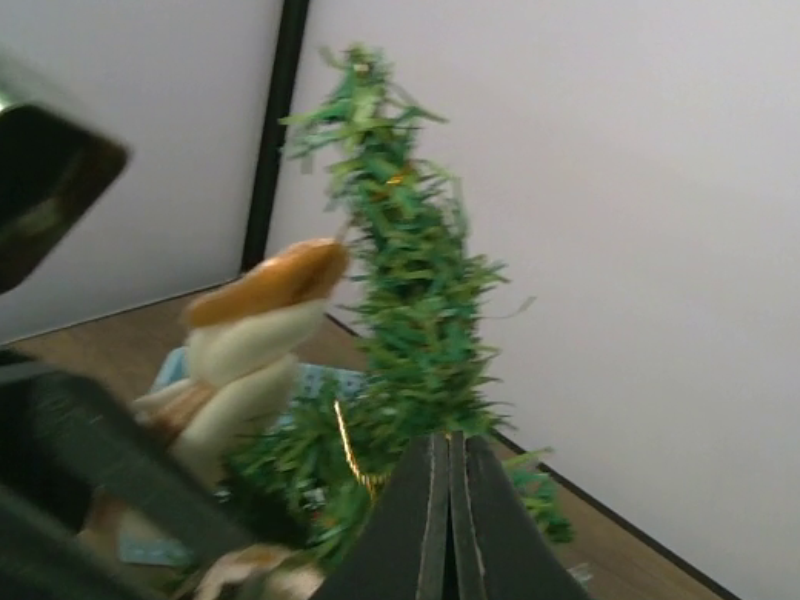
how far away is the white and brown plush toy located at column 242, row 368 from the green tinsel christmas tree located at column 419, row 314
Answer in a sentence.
Measured point to point, the green tinsel christmas tree located at column 419, row 314 and the white and brown plush toy located at column 242, row 368 are 6.1 cm apart.
